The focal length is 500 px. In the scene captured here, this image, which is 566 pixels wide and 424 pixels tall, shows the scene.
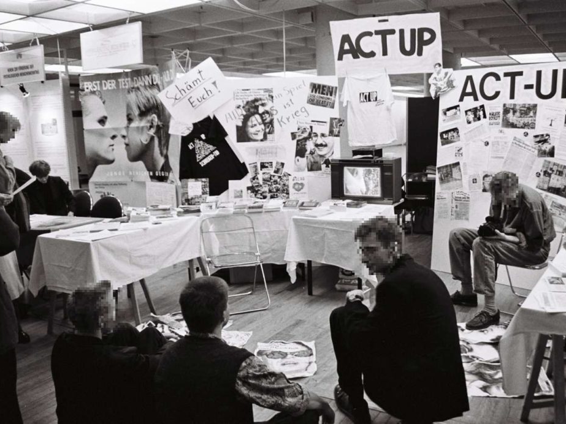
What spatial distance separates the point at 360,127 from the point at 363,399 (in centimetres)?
333

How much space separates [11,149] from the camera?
26.4 ft

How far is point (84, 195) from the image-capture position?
5475mm

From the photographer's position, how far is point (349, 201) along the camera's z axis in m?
5.09

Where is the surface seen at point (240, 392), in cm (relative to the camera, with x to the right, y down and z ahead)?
(-14, 60, 165)

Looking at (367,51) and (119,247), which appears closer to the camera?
(119,247)

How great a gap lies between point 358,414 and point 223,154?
11.5 ft

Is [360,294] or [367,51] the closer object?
[360,294]

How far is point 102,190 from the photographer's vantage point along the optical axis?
21.7 feet

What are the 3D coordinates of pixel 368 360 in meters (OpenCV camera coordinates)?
(0.38, 0.66, 2.22)

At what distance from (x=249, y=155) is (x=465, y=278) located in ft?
8.41

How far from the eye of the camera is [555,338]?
2.18 m

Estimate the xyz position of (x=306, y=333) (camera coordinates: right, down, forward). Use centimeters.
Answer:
(19, 95, 390)

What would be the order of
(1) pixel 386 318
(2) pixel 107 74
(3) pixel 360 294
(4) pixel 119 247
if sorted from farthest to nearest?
(2) pixel 107 74, (4) pixel 119 247, (3) pixel 360 294, (1) pixel 386 318

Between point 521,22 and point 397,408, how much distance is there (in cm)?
760

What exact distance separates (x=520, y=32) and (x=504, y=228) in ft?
20.4

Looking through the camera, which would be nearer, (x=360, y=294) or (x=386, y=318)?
(x=386, y=318)

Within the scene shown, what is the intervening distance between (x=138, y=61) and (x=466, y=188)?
3.83 m

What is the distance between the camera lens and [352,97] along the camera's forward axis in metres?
5.24

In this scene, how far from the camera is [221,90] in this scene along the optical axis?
541 cm

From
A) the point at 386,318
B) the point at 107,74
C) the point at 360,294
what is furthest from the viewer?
the point at 107,74

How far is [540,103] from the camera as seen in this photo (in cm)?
448

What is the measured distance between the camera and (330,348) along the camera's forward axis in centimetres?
361
